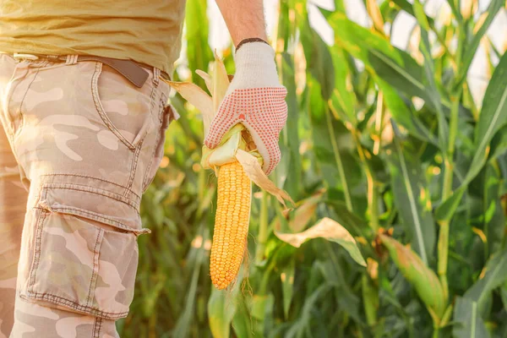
How about the corn cob at (230,224), does it exceed 0.025 m across? Write 1 for yes and 0 for no.

1

Does the glove cuff at (255,67) stretch wider than 0.028 m? Write 1 for yes and 0 for no.

1

How far back from the lens is the glove cuff at (255,67)? Roughly is fine.

About 1.3 m

Who's closer to the camera, the work glove at (253,102) or the plant stem at (448,171)?

The work glove

